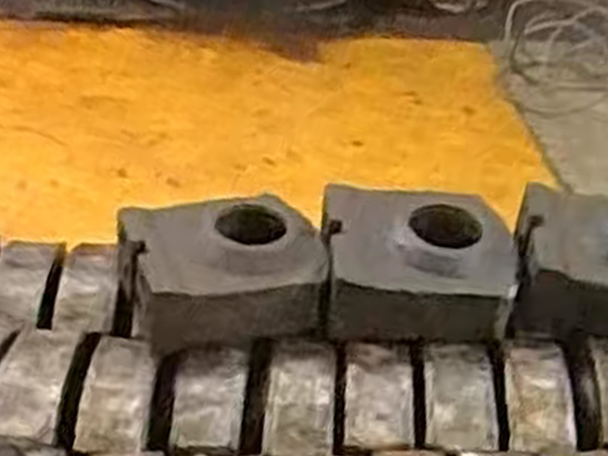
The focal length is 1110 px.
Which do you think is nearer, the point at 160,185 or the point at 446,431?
the point at 446,431

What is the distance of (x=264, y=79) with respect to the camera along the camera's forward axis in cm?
206.6

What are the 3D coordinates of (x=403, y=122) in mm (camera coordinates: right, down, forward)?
(175, -186, 1949)

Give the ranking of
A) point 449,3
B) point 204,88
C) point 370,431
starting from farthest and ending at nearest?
point 449,3, point 204,88, point 370,431

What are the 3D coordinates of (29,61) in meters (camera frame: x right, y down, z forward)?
(-0.543, -0.329, 2.191)

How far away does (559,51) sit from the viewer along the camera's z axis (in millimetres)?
2164

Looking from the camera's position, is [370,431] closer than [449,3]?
Yes

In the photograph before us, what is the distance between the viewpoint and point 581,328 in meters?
1.115

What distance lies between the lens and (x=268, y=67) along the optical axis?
2.120 m

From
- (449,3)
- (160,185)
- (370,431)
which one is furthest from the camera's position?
(449,3)

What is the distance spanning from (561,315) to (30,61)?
1.405 meters

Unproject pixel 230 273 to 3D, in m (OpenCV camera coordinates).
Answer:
(-0.070, 0.043, 1.058)

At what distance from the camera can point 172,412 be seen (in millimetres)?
1011

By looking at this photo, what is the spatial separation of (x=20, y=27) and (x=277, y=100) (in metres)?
0.650

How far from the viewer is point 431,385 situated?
1.037 metres

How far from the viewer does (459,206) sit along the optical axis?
3.807 ft

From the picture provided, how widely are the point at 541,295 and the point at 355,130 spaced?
872 mm

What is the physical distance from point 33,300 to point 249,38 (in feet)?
4.057

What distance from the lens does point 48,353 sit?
1.088m

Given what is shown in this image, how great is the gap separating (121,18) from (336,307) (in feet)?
4.844

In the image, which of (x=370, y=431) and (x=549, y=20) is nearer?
(x=370, y=431)

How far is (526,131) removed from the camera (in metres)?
1.894

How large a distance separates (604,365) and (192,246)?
0.411 metres
